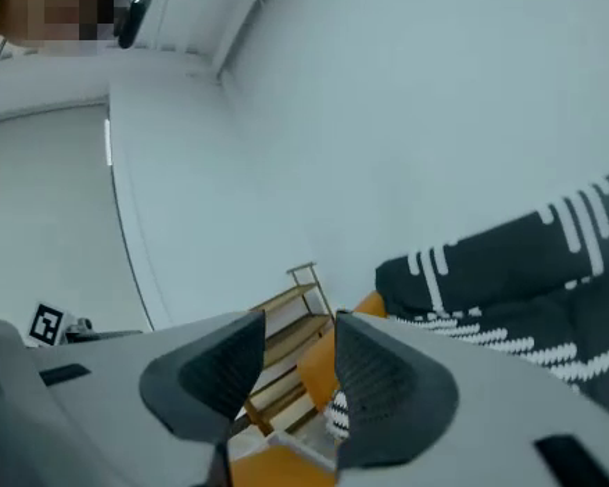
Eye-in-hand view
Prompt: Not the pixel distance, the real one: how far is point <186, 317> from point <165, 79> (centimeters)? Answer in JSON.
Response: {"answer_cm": 182.2}

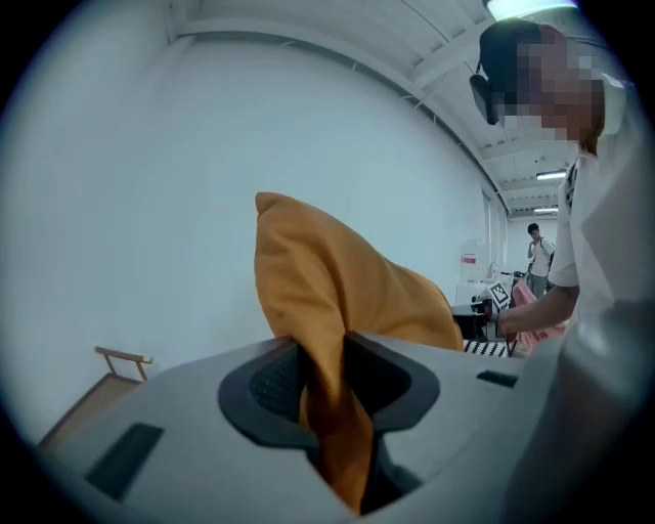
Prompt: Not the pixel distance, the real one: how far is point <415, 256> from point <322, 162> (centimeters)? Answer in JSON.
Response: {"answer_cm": 76.1}

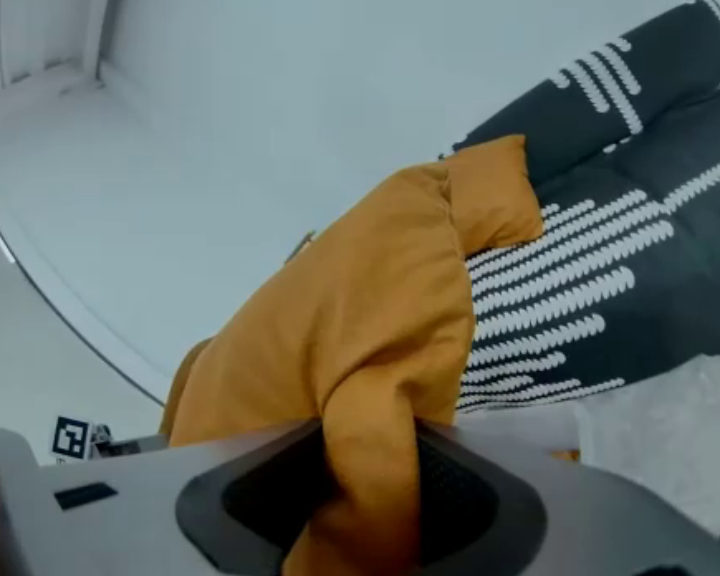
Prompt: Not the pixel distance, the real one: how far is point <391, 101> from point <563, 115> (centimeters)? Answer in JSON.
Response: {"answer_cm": 59.3}

